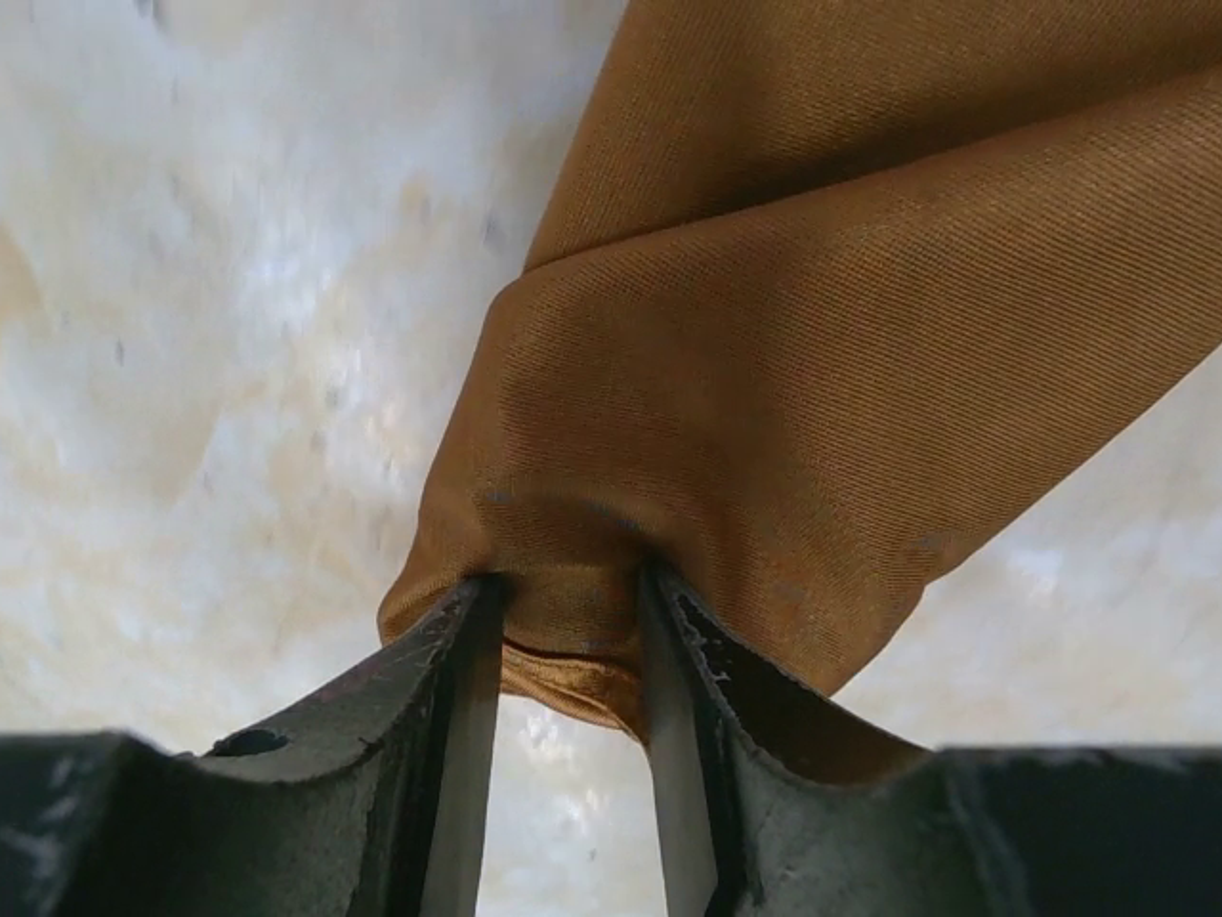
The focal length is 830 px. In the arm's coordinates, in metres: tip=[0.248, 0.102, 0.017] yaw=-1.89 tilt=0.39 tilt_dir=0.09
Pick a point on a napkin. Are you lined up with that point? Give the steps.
Napkin: at (854, 344)
Going straight down, the gripper lands at: (572, 577)
Offset right in the image ≈ 0.042 m
Offset up in the image ≈ 0.049 m
Image right, in the arm's axes = (cos(yaw), sin(yaw)) = (cos(-1.89), sin(-1.89)) = (-0.314, -0.949)
Image up, in the arm's axes = (-sin(yaw), cos(yaw)) = (0.949, -0.314)
Move = offset right × image right + offset up × image up = 0.042 × (-0.314, -0.949) + 0.049 × (0.949, -0.314) = (0.033, -0.055) m
Goal = tip + move = (0.248, 0.102) + (0.033, -0.055) = (0.281, 0.047) m
Length of the move = √(0.033² + (-0.055)²) = 0.064 m
Lined up (within 0.02 m)? 0.064 ≥ 0.02, so no
